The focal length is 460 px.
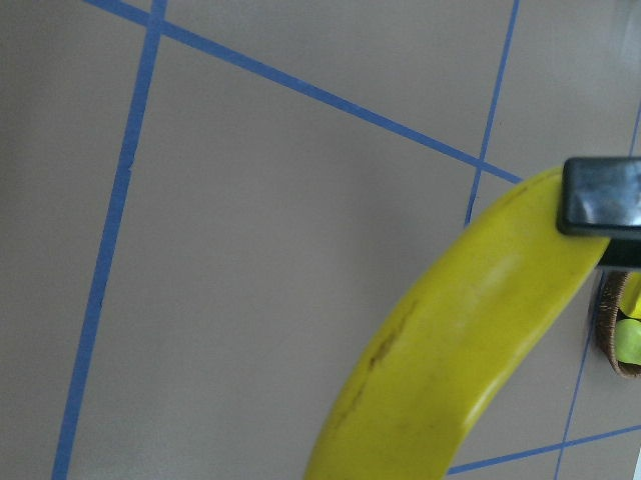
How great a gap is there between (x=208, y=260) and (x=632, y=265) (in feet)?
0.966

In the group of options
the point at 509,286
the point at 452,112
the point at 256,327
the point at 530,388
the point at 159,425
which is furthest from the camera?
the point at 530,388

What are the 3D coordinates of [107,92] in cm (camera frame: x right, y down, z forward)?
(-14.5, -10.2, 31.7)

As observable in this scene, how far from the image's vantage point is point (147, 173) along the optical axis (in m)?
0.340

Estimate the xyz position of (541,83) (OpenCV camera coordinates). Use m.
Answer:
(0.290, -0.209, 0.610)

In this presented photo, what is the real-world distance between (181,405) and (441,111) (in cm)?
39.3

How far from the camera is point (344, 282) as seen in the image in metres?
0.465

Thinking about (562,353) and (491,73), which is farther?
(562,353)

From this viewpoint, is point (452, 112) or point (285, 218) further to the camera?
point (452, 112)

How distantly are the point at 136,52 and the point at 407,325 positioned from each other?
29.1cm

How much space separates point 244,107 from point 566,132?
19.86 inches

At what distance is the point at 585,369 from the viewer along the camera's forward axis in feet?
2.658

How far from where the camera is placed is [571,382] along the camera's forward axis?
0.789 metres

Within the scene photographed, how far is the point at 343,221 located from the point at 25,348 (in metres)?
0.277

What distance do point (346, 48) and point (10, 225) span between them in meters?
0.305

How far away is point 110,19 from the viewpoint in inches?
12.26

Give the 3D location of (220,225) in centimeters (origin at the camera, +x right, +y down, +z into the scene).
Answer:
(-8.1, -1.4, 37.9)

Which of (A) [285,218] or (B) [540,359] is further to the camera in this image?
(B) [540,359]

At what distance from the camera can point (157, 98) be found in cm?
33.7

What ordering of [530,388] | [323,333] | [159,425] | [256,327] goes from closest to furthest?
[159,425]
[256,327]
[323,333]
[530,388]

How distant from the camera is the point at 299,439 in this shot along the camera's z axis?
462 millimetres

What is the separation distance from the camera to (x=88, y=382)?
33.8 cm

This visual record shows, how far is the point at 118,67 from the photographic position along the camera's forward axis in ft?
1.045
